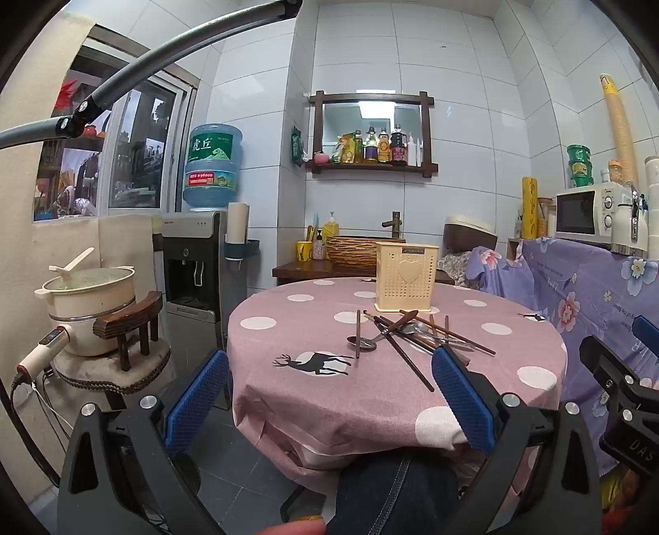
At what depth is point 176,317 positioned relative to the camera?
101.2cm

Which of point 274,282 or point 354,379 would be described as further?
point 274,282

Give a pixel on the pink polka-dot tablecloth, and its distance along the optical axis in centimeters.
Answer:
(288, 329), 45.5 centimeters

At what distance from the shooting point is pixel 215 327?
97.3 centimetres

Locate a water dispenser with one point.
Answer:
(194, 280)

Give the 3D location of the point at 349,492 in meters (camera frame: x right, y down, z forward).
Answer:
(0.023, 0.258, 0.219)

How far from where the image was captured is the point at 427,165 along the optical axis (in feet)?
4.140

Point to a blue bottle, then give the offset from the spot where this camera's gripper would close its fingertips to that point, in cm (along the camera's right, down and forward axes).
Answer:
(212,165), offset (-50.0, -50.9, 79.1)

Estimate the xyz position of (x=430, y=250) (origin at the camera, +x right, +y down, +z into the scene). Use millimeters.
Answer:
(226, -58, 535)

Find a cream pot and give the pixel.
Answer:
[89, 288]

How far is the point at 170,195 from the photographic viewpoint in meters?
1.043

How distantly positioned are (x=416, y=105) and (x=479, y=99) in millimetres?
468

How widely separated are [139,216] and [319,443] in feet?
3.627

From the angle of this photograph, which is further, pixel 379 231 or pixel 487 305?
pixel 379 231

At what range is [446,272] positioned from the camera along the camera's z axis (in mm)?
1138

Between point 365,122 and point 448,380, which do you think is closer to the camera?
point 448,380

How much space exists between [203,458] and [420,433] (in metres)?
0.960

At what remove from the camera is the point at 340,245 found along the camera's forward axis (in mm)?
1098

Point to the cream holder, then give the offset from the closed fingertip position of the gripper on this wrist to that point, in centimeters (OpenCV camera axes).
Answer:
[406, 276], offset (17.1, -3.5, 41.8)

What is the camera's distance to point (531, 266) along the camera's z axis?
97.4cm

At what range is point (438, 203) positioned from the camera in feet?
4.416

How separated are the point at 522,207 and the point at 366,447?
1659 millimetres
